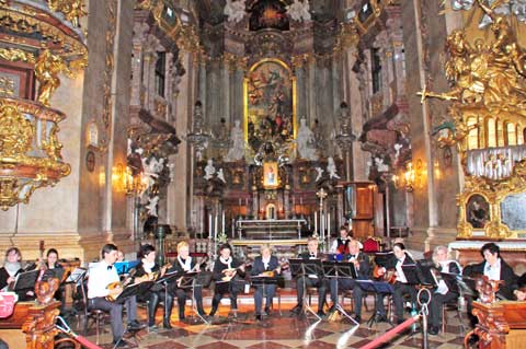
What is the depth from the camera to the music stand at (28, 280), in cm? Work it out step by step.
Opposite edges: (15, 292), (39, 270)
Actual size parallel to the image plane ~ 41.6 cm
Size in the image = sqrt((39 - 15)**2 + (292 - 270)**2) = 33 px
Focal length ~ 410 px
Distance from the camera = focal length * actual size / size in the image = 410 * 41.6 / 33 = 516.8 cm
